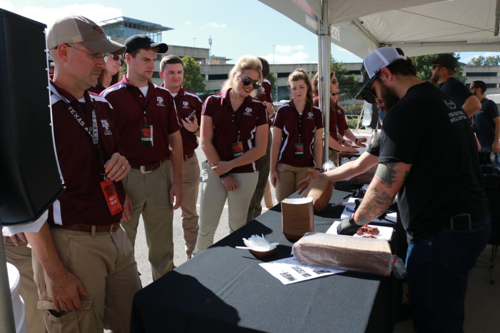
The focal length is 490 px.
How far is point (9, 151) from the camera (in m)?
1.097
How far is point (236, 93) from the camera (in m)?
2.887
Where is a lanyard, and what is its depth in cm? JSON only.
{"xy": [86, 128], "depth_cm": 176.4}
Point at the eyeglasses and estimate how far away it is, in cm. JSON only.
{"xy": [95, 55], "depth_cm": 175.3}
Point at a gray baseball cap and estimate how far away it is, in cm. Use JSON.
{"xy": [82, 35], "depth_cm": 169.9}
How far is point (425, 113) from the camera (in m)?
1.785
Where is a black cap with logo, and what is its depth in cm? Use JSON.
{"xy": [143, 44], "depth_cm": 256.4}
